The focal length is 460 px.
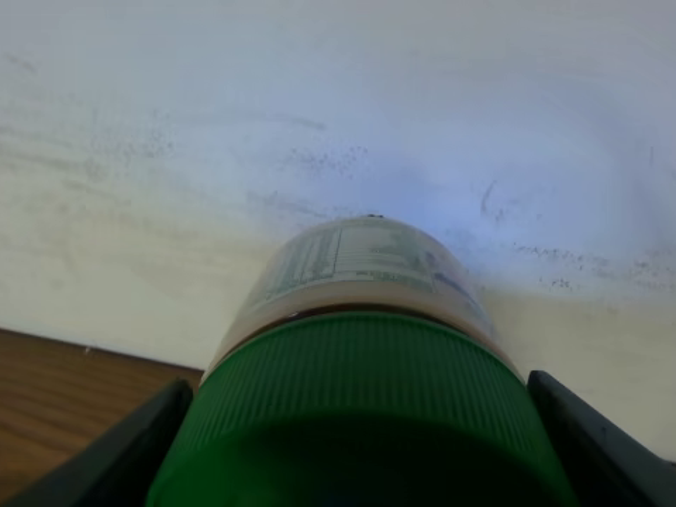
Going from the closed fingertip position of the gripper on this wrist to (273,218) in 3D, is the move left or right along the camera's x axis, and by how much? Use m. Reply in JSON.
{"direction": "left", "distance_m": 0.030}

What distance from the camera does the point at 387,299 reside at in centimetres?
8.0

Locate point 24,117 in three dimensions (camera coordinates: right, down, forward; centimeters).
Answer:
(-12.8, -5.6, 18.9)

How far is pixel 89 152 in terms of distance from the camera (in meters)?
0.194

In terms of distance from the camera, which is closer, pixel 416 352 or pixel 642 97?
pixel 416 352

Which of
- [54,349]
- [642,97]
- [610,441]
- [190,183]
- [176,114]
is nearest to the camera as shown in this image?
[610,441]

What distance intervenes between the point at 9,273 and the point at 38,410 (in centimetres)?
8.0

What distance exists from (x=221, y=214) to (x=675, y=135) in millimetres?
174

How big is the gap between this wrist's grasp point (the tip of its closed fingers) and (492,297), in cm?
13.3

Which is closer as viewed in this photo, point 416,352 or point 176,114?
point 416,352

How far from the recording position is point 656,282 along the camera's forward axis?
18.6 centimetres

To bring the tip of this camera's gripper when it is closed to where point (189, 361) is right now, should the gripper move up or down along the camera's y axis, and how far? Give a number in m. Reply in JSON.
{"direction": "down", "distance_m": 0.033}

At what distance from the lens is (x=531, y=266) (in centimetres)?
19.2

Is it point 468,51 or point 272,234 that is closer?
point 468,51

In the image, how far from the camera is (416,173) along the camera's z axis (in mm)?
172

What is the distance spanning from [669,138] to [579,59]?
1.70 inches

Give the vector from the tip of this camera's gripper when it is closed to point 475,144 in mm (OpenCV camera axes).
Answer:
(46, -73, 65)

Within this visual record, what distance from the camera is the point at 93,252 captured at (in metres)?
0.237

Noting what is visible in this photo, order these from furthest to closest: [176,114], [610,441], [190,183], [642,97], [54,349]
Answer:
[54,349], [190,183], [176,114], [642,97], [610,441]

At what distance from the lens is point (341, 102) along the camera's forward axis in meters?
0.159

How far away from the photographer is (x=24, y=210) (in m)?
0.225

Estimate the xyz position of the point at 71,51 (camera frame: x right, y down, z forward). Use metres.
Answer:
(-0.096, -0.073, 0.166)

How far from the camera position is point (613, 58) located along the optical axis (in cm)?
13.3

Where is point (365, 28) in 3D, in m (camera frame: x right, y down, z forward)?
(0.009, -0.070, 0.142)

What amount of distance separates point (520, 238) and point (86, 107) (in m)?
0.180

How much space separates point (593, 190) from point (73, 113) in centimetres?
20.1

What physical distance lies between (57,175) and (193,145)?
0.073m
